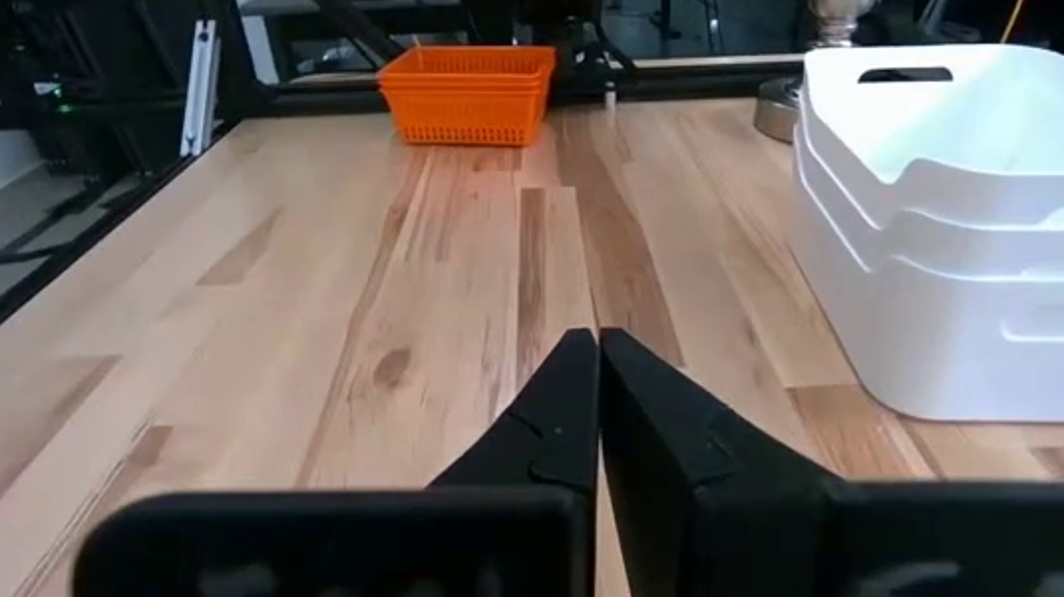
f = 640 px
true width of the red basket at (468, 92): 0.15m
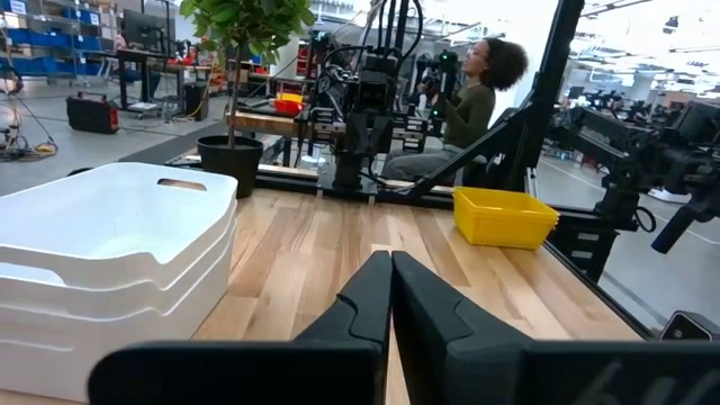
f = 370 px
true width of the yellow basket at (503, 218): 0.17m
